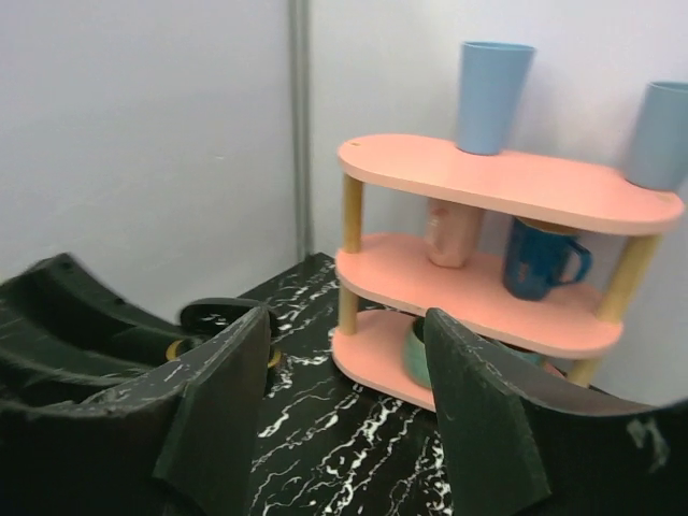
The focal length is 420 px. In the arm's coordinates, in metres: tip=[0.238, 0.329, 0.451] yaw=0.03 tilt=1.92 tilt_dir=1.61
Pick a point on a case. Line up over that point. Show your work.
Case: at (215, 314)
Where the gripper would land: below the picture
Gap right in the picture ≈ -0.066 m
Gap up in the picture ≈ 0.055 m
Picture right, in the arm's axes = (cos(yaw), sin(yaw)) = (cos(0.03), sin(0.03)) = (1.000, 0.030)
Picture up, in the arm's axes = (-sin(yaw), cos(yaw)) = (-0.030, 1.000)
Move = gap right × picture right + gap up × picture up = -0.066 × (1.000, 0.030) + 0.055 × (-0.030, 1.000) = (-0.068, 0.053) m
New position = tip + move = (0.238, 0.329) + (-0.068, 0.053) = (0.170, 0.382) m
Length of the move = √((-0.068)² + 0.053²) = 0.086 m
Lined up before moving (within 0.02 m)? 0.086 ≥ 0.02, so no
